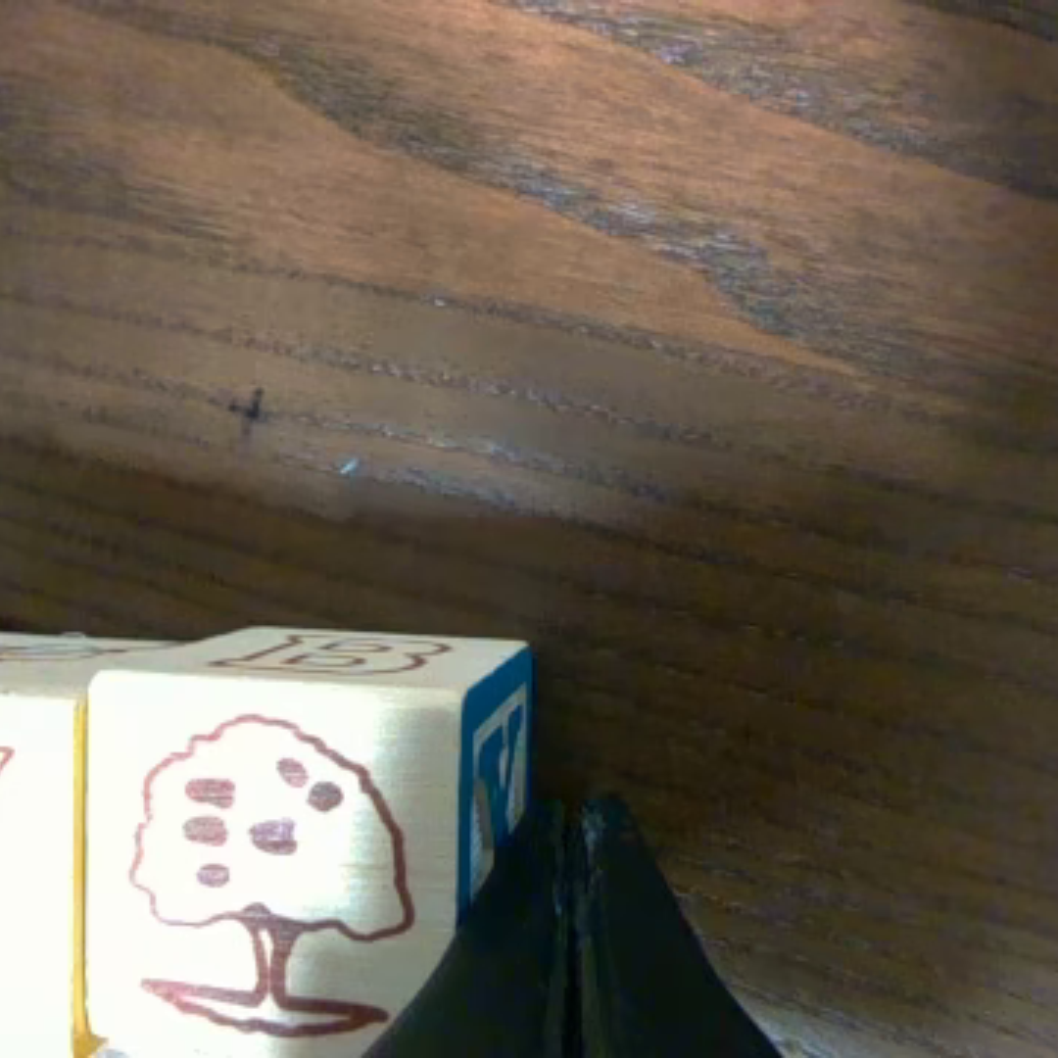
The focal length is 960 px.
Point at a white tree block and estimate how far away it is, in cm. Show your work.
Pixel: (310, 753)
Edges: (89, 839), (494, 846)
Apparent span = sqrt((494 - 89)^2 + (846 - 839)^2) = 405 px
True span: about 3.2 cm
Distance = focal length * true span / apparent span = 960 * 3.2 / 405 = 7.6 cm
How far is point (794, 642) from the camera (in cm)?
9.4
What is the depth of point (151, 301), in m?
0.105
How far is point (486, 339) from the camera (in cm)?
9.8
